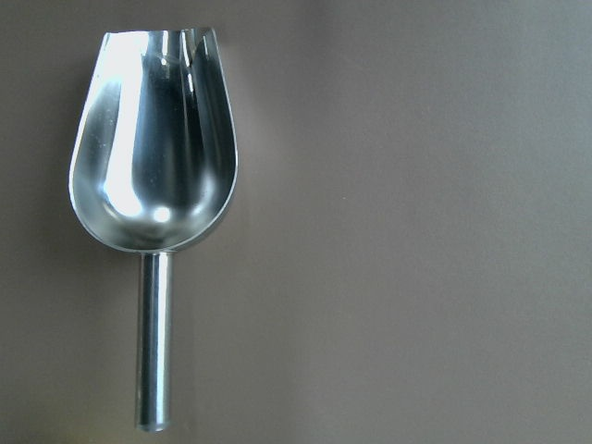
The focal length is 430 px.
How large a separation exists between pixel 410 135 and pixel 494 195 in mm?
64

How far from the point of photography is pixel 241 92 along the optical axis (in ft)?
0.906

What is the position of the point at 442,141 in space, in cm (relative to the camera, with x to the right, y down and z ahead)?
(9.1, -5.0, 26.8)

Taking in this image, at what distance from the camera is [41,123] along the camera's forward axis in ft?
0.937

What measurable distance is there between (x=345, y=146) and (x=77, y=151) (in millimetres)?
159

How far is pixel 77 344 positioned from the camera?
0.286 metres

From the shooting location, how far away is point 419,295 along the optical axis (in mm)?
270

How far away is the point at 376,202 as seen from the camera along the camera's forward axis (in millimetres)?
271

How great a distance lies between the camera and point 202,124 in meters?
0.267

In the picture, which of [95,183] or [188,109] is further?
[188,109]

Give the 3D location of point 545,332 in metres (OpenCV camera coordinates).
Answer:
(0.154, 0.070, 0.266)

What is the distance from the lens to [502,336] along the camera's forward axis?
0.267 m

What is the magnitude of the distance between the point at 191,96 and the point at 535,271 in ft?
0.791

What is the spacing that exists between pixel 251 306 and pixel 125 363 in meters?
0.093

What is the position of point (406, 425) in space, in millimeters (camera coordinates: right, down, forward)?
(70, 130, 272)

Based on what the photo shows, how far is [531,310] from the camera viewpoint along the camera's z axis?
266 millimetres

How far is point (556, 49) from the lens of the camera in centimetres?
26.2

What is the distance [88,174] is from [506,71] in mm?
260

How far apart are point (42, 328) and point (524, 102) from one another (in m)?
0.346
